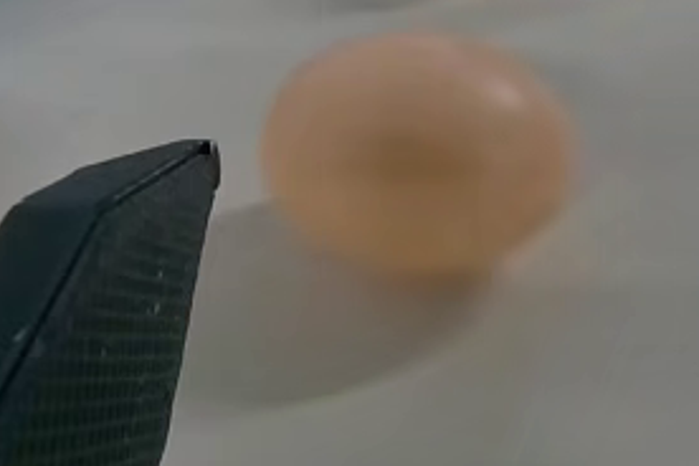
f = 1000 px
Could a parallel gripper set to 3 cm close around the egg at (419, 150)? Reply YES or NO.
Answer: NO
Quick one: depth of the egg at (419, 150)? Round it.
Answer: 15 cm
